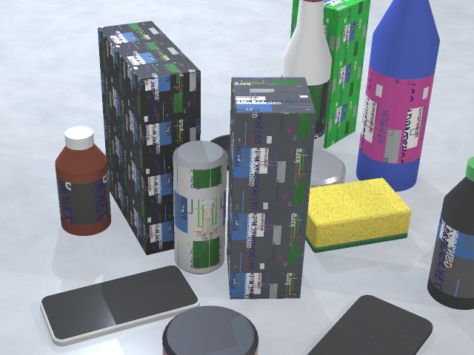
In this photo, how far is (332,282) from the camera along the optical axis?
0.835 m

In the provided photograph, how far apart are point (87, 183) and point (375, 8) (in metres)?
0.887

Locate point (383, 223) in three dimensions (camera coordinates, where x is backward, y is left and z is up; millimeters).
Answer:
(-885, -160, -51)

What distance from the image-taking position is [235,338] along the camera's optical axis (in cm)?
70.9

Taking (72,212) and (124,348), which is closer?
(124,348)

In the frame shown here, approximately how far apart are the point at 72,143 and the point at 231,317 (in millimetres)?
261

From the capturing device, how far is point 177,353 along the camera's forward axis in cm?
69.1

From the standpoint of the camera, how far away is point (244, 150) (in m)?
0.719

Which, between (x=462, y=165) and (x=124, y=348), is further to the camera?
(x=462, y=165)

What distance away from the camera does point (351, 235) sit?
0.880 metres

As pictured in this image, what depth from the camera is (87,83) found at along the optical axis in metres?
1.232

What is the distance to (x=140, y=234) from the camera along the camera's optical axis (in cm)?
87.3

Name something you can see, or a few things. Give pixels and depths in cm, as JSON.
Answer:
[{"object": "box", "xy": [269, 186], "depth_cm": 74.0}, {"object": "sponge", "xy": [355, 215], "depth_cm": 87.6}]

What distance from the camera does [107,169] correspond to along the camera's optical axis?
0.878m

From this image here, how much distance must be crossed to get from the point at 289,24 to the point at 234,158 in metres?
0.801

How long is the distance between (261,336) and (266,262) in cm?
7.1

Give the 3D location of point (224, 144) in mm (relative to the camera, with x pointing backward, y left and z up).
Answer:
(-1058, 16, 43)

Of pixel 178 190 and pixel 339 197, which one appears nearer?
pixel 178 190
